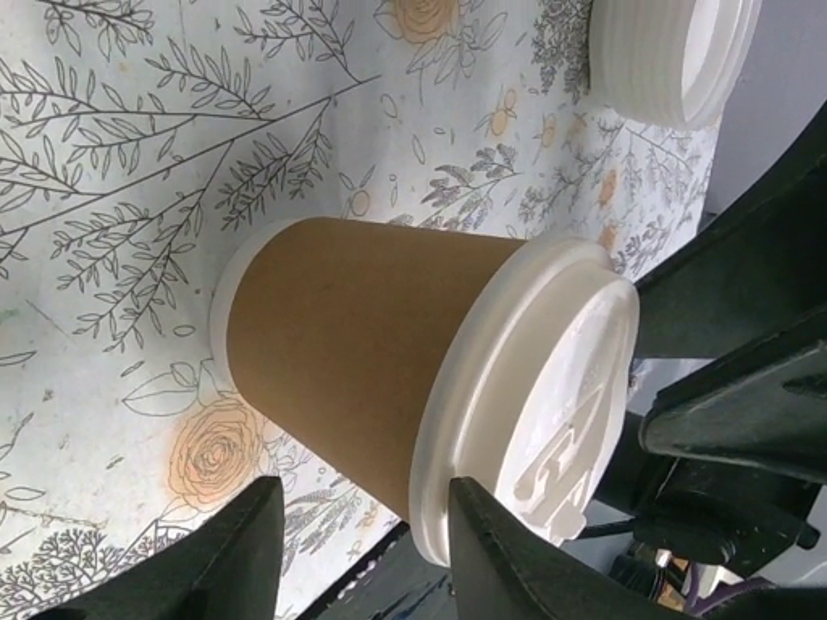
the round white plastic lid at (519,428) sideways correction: Right: 32 mm.
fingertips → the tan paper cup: 32 mm.
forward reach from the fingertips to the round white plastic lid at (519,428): 8 mm.
